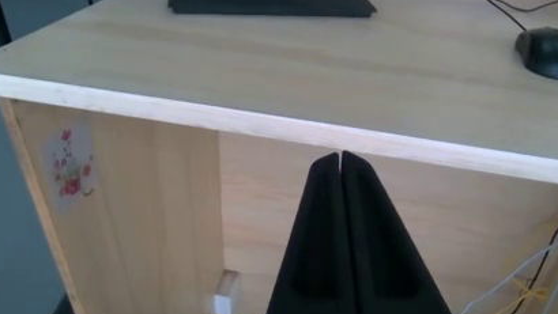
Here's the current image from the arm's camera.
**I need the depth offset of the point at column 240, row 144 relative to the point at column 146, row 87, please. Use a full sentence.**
Along the optical axis, the point at column 240, row 144 is offset behind the point at column 146, row 87 by 53.2 centimeters.

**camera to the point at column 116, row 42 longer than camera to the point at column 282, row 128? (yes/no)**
Yes.

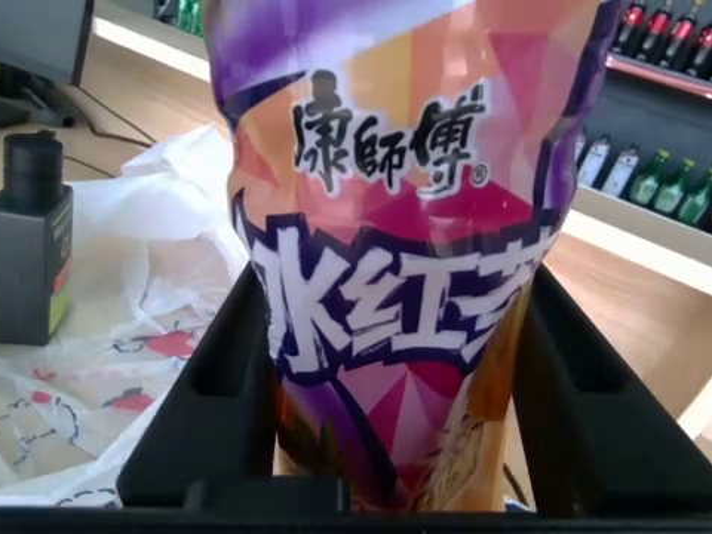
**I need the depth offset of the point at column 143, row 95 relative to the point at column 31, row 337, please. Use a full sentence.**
Along the optical axis, the point at column 143, row 95 is offset behind the point at column 31, row 337 by 34.4 centimeters.

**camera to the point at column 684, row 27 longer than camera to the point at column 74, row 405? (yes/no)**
Yes.

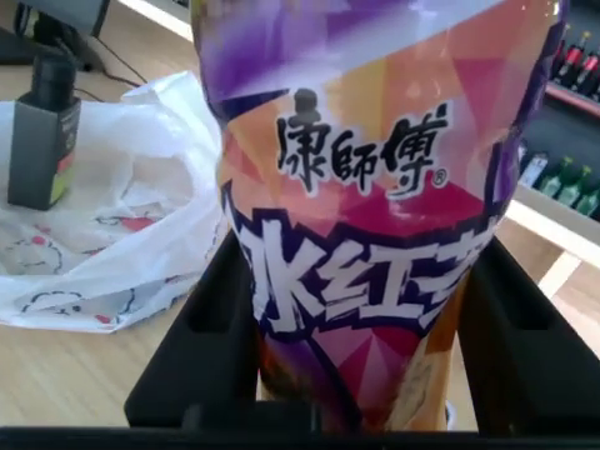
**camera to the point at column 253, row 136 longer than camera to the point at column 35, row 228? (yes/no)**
No.

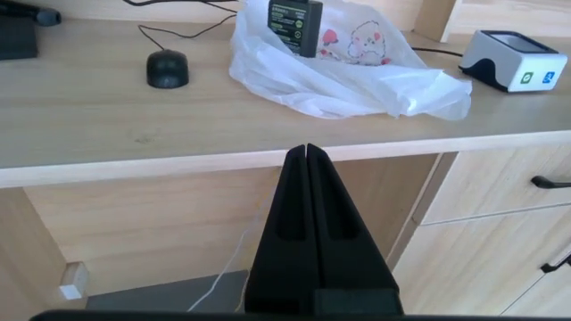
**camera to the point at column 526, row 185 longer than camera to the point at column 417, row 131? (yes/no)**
Yes.

